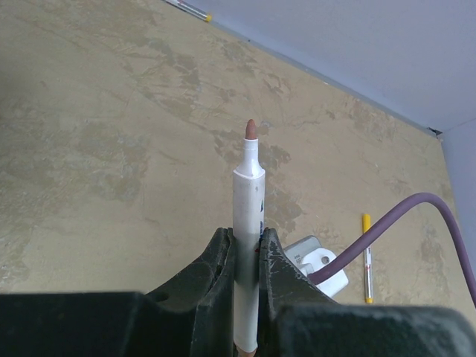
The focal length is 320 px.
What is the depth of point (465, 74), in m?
0.651
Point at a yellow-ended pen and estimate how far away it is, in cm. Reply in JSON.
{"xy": [366, 216], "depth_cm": 54.3}
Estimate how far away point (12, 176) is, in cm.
28.5
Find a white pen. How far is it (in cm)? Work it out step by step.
Location: (248, 204)
Opposite edges: (234, 237), (259, 237)
Apparent size = 259 - 234 = 25 px
Actual size ≈ 1.0 cm
Distance from the camera = focal length · actual size / apparent size = 320 · 1.0 / 25 = 12.8 cm
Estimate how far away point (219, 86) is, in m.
0.456
